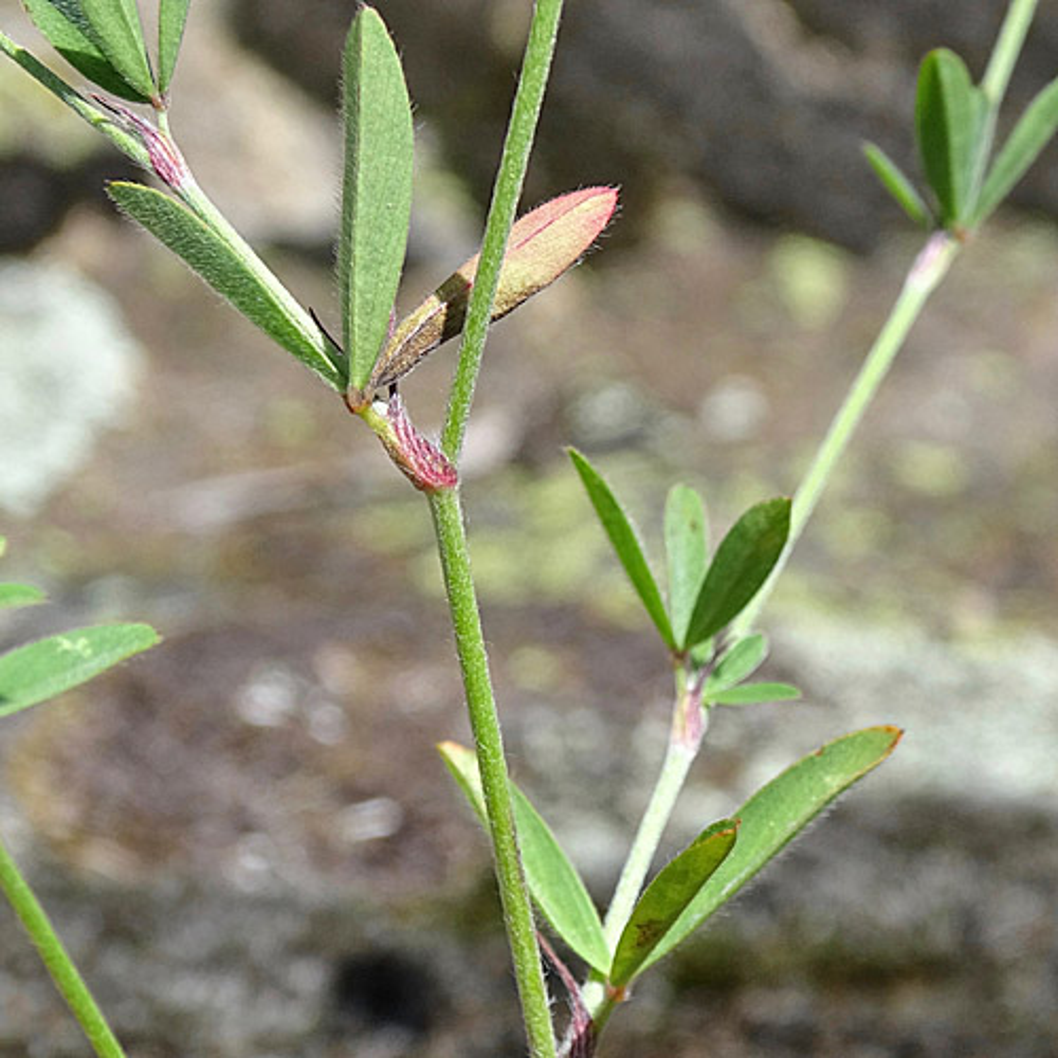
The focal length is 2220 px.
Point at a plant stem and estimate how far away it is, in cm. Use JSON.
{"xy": [858, 403], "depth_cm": 9.9}
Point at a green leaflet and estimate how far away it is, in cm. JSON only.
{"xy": [781, 819], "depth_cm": 8.7}
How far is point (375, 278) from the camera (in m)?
0.08
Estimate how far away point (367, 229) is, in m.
0.07
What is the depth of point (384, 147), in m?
0.07
